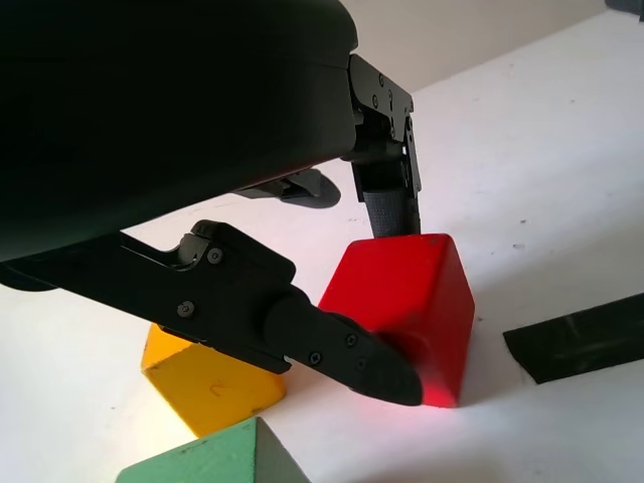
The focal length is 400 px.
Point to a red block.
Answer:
(404,303)

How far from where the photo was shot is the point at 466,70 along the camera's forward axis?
1.773 ft

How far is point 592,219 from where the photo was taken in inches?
8.84

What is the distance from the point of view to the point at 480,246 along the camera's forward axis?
9.38 inches

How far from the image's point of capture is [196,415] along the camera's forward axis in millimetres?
181

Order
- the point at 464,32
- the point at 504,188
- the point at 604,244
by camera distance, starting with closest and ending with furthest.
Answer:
the point at 604,244 → the point at 504,188 → the point at 464,32

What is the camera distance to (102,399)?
0.246 meters

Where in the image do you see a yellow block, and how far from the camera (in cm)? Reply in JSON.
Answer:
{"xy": [207, 378], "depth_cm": 17.5}

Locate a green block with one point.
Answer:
[216, 458]

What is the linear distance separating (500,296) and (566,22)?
488mm

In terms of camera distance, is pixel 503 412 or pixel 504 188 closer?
pixel 503 412

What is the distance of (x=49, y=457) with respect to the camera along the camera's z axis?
222mm

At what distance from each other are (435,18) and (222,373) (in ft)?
1.702

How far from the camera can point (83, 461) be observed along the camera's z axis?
0.209 meters

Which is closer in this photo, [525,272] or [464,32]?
[525,272]

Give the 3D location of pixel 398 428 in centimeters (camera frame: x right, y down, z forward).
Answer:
(3.2, 7.9, 16.2)

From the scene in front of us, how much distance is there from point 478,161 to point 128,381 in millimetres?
310

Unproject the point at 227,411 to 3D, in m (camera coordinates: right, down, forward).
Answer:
(-0.044, 0.082, 0.186)

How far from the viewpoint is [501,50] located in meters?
0.527

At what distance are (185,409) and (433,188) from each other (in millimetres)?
238
